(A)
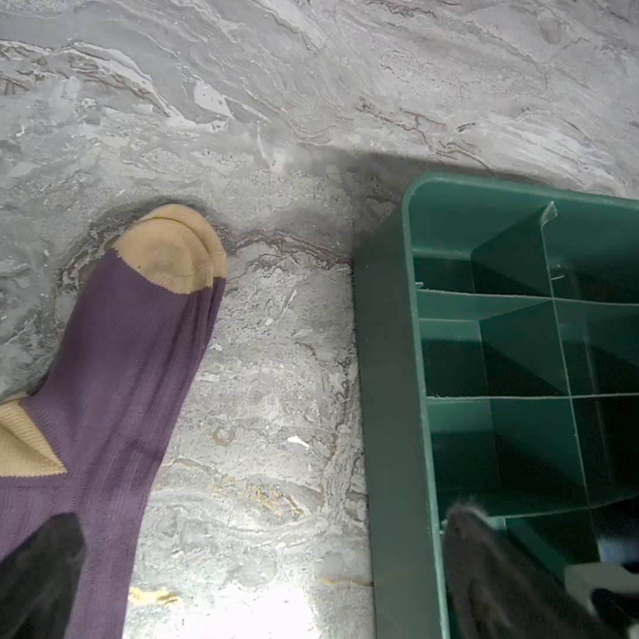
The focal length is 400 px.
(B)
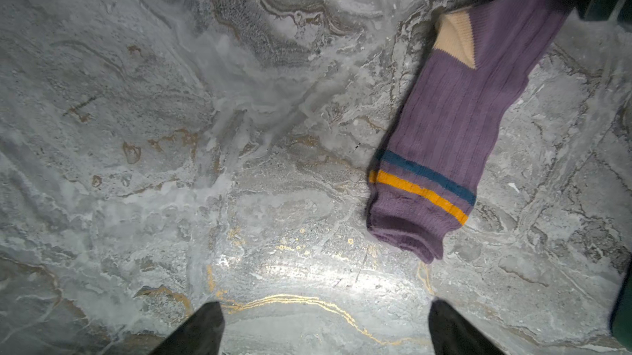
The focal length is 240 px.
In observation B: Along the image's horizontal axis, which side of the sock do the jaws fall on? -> left
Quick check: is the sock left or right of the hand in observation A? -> left
